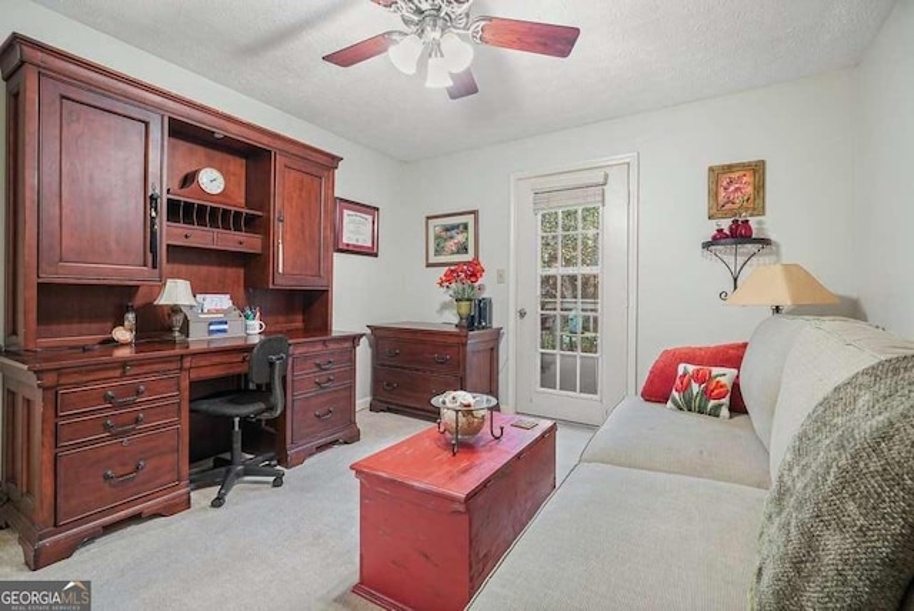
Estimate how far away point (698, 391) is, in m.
2.168
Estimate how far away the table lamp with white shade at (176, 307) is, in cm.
238.7
